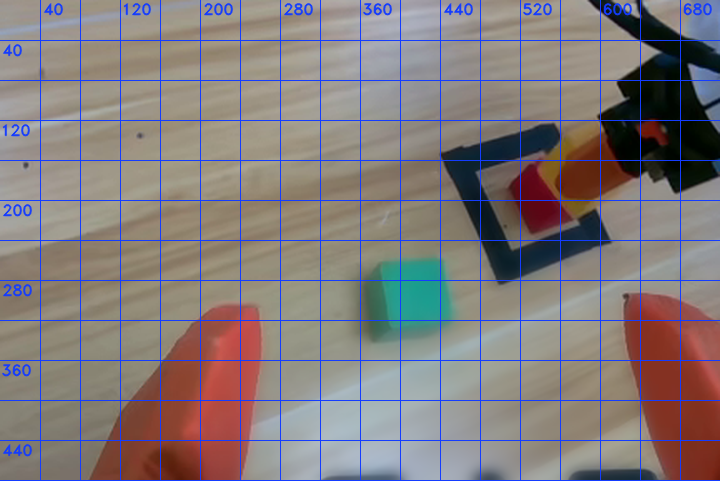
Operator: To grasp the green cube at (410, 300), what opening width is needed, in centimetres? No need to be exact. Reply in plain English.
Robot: 6 cm or so.
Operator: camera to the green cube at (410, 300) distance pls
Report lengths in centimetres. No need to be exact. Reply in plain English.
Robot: The depth is 38 cm.
